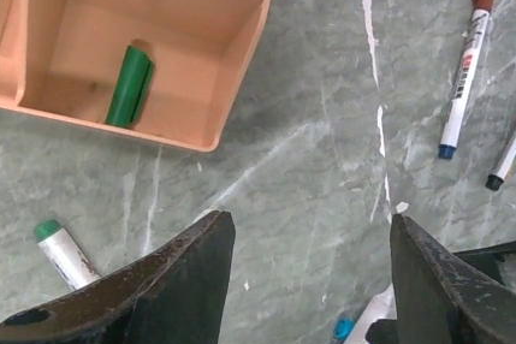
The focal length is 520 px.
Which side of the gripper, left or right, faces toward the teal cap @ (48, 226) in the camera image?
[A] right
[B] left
[B]
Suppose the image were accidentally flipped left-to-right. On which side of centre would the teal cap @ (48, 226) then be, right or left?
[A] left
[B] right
[B]
